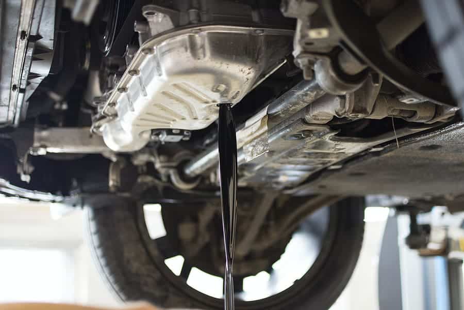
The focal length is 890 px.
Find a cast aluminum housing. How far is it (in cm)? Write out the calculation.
Position in the image: (189, 79)
Edges: (101, 128), (291, 31)
Apparent size = √((291 - 101)² + (128 - 31)²) = 213 px
Physical size ≈ 34.0 cm
Depth = focal length × physical size / apparent size = 890 × 34.0 / 213 = 142.1 cm
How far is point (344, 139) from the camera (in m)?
1.632
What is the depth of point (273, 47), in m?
1.372
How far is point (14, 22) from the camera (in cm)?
134.1
